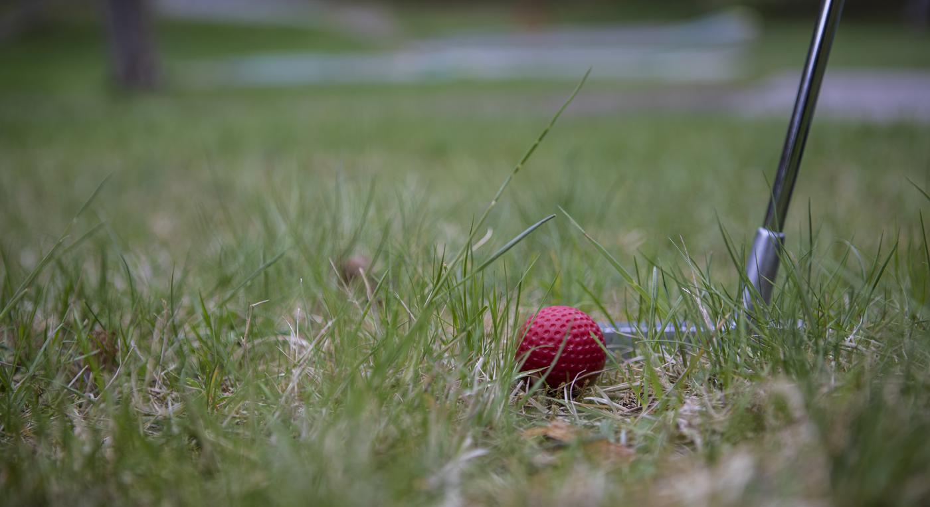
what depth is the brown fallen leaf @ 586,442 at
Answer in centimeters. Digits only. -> 33.4
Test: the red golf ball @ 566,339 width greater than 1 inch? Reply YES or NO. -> YES
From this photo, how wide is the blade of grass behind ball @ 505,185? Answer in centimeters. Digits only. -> 0.4
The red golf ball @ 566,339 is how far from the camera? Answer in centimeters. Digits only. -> 36.0
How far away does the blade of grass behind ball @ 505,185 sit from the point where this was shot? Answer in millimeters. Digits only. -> 387
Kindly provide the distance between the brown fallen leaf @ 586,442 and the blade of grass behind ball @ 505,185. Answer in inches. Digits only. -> 5.0
